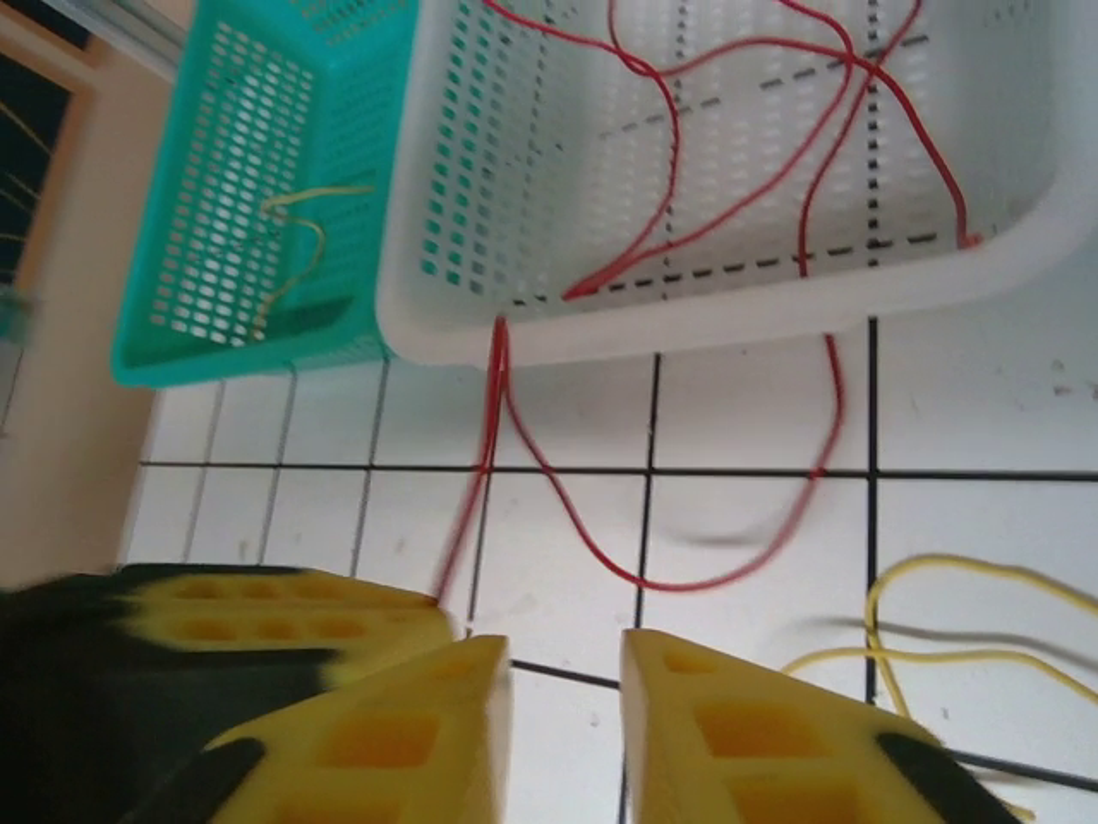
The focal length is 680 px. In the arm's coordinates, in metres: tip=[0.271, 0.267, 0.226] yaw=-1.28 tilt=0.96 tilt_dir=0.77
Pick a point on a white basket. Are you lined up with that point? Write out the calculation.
White basket: pixel (532, 162)
Spot straight below the gripper: (870, 664)
Offset right in the picture ≈ -0.121 m
Offset up in the picture ≈ 0.264 m
Picture right, in the arm's axes = (cos(yaw), sin(yaw)) = (cos(-1.28), sin(-1.28)) = (0.287, -0.958)
Picture up, in the arm's axes = (-sin(yaw), cos(yaw)) = (0.958, 0.287)
Move = offset right × picture right + offset up × picture up = -0.121 × (0.287, -0.958) + 0.264 × (0.958, 0.287) = (0.218, 0.192) m
Goal = tip + move = (0.271, 0.267) + (0.218, 0.192) = (0.489, 0.459) m
Distance to move = √(0.218² + 0.192²) = 0.290 m
Lined up (within 0.02 m)? 0.290 ≥ 0.02, so no
